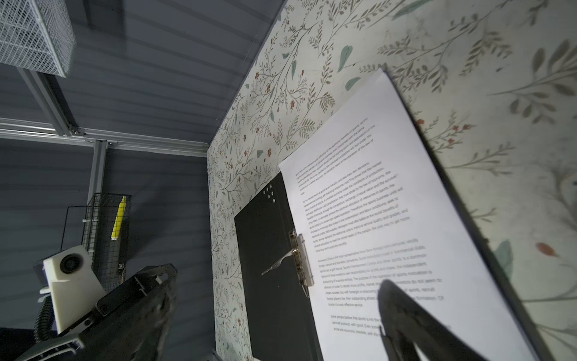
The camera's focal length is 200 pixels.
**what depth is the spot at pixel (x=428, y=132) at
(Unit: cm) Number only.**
18.3

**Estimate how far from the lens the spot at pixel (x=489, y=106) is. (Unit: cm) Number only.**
15.1

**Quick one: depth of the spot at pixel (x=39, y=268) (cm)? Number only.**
23.4

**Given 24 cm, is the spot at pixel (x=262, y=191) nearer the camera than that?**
no

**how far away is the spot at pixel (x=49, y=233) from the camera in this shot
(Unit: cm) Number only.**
60.3

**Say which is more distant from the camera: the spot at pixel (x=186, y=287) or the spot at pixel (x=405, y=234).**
spot at pixel (x=186, y=287)

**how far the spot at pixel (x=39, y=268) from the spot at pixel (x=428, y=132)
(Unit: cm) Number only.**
44.0

